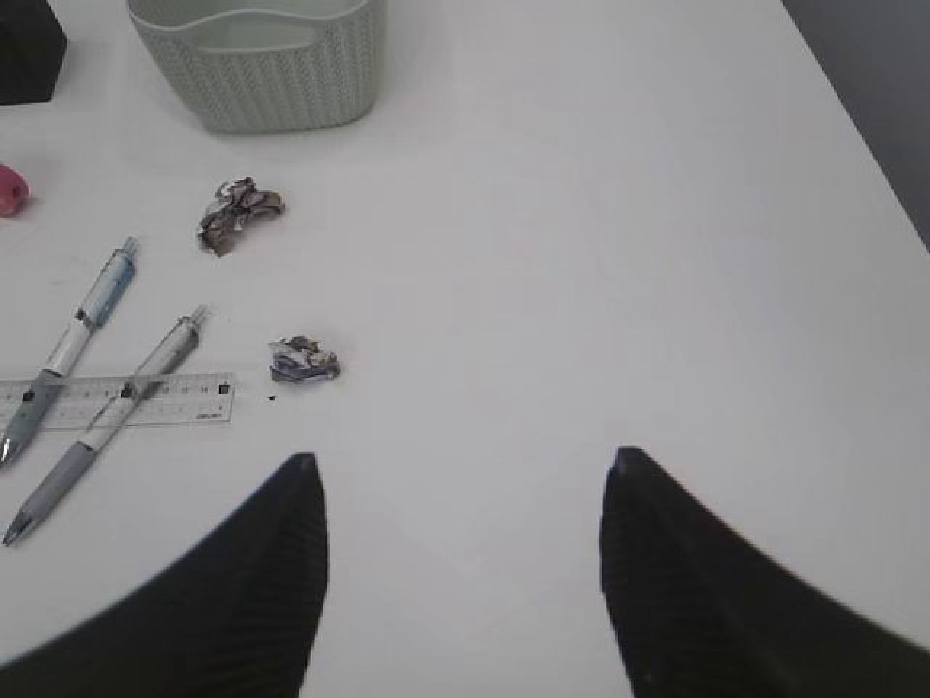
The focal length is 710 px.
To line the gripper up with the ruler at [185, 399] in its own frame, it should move 14 cm left and 12 cm down.
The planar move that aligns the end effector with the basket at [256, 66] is 11 cm left and 4 cm up.
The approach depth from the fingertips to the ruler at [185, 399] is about 23 cm.
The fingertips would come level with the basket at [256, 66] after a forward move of 35 cm.
